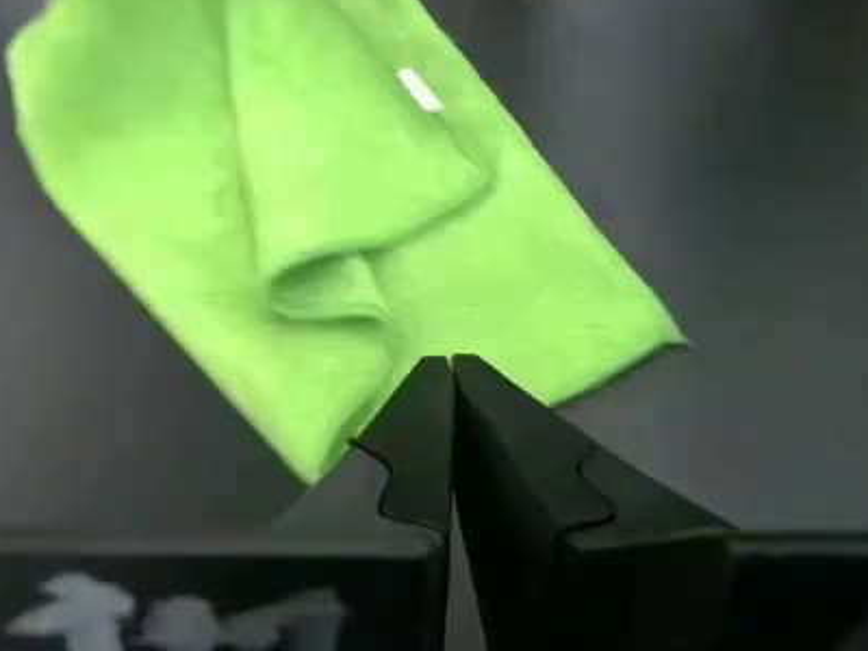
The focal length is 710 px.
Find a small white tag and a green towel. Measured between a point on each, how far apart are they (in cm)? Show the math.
Small white tag: pixel (411, 79), depth ~ 32.1 cm
Green towel: pixel (339, 226), depth ~ 28.1 cm
Gap across the image ~ 7.6 cm
Depth gap = 32.1 - 28.1 = 4.0 cm
Total distance = sqrt(gap across the image**2 + depth gap**2) = sqrt(7.6**2 + 4.0**2) = 8.6 cm
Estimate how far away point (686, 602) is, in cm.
3.9
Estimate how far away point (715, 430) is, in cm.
22.2
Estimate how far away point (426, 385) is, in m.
0.092
